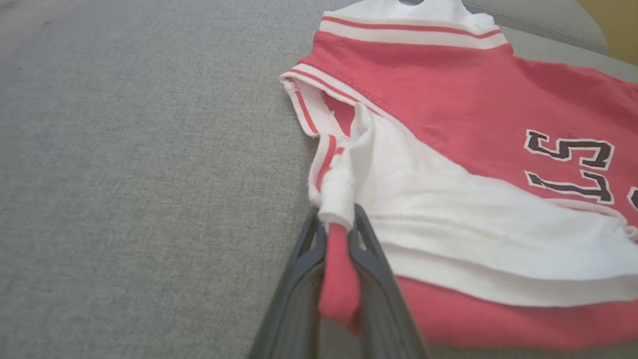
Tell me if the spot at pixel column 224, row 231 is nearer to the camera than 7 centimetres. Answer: No
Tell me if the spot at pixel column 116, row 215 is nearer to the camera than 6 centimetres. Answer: No
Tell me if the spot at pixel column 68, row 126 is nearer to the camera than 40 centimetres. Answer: Yes
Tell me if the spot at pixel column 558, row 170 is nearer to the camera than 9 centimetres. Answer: No
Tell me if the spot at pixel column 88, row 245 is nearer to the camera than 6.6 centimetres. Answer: No
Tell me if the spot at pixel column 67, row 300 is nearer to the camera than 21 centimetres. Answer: Yes
